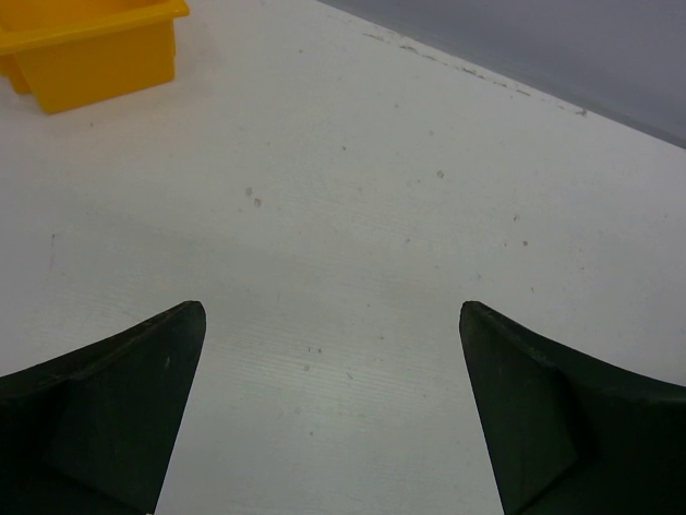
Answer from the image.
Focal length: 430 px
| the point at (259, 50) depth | 40.2 cm |
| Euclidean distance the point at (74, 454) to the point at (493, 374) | 10.1 cm |
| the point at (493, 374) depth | 11.8 cm |
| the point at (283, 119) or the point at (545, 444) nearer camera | the point at (545, 444) |
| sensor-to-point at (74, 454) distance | 8.0 cm |
